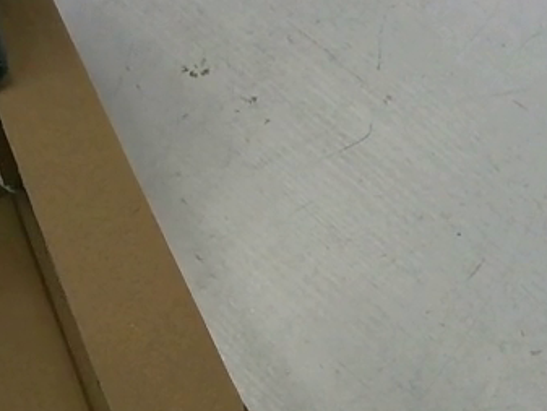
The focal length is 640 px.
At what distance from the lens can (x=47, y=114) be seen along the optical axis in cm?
14.3

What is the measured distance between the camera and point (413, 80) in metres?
0.277

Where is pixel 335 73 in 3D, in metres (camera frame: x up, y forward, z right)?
(0.055, 0.273, 0.026)

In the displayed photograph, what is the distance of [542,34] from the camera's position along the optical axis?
0.300m

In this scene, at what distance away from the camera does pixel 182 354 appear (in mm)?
116

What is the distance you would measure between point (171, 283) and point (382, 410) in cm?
11.7

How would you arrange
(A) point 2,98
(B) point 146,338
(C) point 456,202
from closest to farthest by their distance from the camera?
(B) point 146,338
(A) point 2,98
(C) point 456,202

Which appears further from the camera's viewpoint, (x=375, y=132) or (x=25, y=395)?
(x=375, y=132)

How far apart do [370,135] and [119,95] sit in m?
0.102

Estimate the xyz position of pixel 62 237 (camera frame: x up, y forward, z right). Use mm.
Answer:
(-6, 125, -42)

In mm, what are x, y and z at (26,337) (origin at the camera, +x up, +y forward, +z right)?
(-41, 192, -76)

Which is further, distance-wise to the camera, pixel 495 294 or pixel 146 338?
pixel 495 294

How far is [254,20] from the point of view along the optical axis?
28.0cm

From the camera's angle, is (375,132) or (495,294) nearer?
(495,294)

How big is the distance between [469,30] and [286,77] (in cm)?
9.1

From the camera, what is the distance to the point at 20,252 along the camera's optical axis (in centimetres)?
20.7

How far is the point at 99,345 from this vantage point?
11.4cm

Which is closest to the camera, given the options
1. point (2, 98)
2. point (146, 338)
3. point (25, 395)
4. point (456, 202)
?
point (146, 338)

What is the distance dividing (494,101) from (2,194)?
201 mm

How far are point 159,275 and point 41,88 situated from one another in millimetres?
57

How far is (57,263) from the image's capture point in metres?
0.122

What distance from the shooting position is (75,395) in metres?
0.187

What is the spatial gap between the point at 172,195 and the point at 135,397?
0.431 feet
